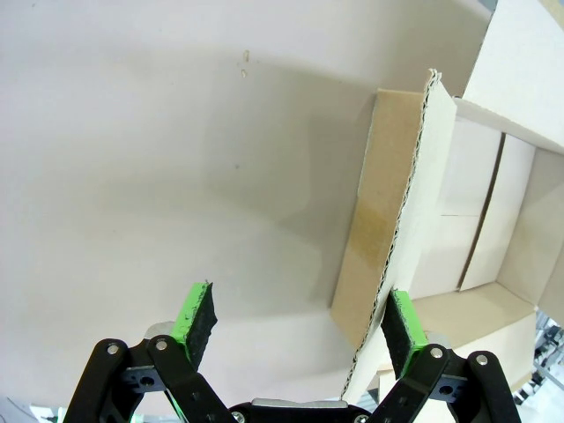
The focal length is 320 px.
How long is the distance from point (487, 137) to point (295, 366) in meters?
0.39

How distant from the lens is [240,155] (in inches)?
10.32

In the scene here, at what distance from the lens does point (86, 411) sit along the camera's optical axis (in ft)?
0.21

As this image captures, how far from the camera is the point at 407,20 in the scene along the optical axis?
0.26m

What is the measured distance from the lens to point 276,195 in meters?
0.29

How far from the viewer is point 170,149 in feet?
0.79

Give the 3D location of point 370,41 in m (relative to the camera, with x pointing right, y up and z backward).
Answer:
(0.082, 0.161, -0.259)

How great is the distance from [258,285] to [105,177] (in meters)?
0.18

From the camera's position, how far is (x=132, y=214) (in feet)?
0.82

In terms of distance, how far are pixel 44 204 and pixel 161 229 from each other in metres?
0.11

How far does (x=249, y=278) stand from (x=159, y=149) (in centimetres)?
15.0

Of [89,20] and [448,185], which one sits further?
[448,185]

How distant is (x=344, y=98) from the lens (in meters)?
0.27

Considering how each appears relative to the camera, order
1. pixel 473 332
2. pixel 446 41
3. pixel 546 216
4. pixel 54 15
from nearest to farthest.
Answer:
pixel 54 15, pixel 446 41, pixel 473 332, pixel 546 216

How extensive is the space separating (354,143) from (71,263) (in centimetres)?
28.6

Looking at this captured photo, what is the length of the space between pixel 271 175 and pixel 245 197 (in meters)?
0.03

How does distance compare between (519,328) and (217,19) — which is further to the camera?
(519,328)

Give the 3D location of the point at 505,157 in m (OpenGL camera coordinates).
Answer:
(0.316, 0.083, -0.371)

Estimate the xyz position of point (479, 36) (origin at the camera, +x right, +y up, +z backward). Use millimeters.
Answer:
(241, 219, -293)

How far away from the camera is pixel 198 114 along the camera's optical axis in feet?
0.78

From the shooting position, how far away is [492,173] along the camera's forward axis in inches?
14.59

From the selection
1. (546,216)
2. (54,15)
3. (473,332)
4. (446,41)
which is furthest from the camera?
(546,216)

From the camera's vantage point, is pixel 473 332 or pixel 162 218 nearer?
pixel 162 218
